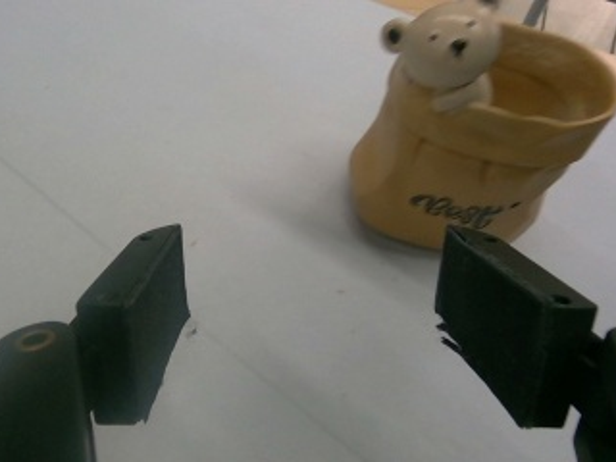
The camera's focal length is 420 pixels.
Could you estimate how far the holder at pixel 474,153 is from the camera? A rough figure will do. About 6 inches from the camera.
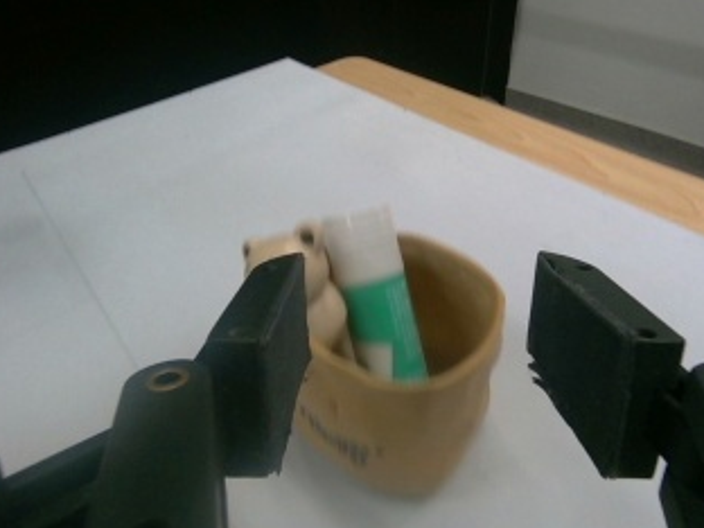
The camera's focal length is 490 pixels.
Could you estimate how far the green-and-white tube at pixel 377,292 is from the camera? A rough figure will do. About 7 inches from the camera.
